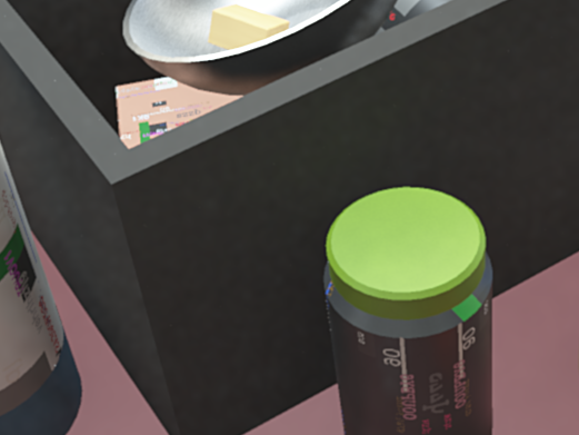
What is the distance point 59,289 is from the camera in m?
0.666

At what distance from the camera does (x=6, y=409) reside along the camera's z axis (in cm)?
55.8

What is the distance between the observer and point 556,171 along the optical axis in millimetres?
598

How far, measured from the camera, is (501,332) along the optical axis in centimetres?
61.4

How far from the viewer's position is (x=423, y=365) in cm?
49.3

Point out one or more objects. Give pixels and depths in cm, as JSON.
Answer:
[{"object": "block", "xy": [242, 27], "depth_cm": 59.0}, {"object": "jar", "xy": [411, 336], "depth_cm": 48.2}]

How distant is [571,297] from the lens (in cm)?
62.5

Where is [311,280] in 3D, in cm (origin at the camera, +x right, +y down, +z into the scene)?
(0.9, 2.7, 55.0)

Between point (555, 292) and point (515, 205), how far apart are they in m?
0.058

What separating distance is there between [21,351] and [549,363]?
0.238 meters

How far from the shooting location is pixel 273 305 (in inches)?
21.52

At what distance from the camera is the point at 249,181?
0.497 m

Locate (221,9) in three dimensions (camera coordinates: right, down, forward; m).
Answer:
(-0.031, -0.096, 0.598)

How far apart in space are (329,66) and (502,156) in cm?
11.2
